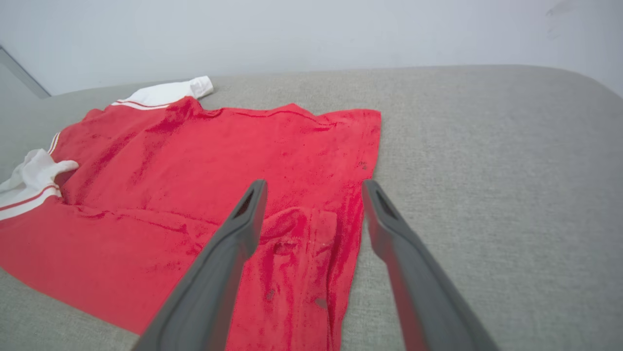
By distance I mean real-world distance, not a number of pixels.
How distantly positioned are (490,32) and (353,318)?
0.558 m

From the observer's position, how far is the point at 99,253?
0.192 metres

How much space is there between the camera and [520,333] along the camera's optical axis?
5.06 inches

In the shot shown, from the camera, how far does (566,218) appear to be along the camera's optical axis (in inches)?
6.50

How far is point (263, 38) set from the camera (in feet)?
1.707

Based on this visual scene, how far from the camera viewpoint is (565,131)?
0.721 feet

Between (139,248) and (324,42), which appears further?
(324,42)

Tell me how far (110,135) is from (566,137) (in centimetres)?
52.0

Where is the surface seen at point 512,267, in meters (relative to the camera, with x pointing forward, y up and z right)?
(0.150, -0.063, 0.132)

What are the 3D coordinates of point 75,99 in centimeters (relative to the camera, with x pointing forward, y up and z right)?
(46.1, 14.6, -47.6)

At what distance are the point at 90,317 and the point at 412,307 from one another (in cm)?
23.1

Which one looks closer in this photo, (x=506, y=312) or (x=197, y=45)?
(x=506, y=312)

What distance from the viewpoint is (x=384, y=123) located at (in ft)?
0.834

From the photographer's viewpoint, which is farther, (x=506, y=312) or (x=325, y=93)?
(x=325, y=93)

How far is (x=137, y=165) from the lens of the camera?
25.1 centimetres

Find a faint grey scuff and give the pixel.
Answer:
(560, 7)

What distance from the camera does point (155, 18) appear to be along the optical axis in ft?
1.731

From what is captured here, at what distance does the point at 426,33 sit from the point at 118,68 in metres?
0.792

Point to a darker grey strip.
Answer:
(22, 72)
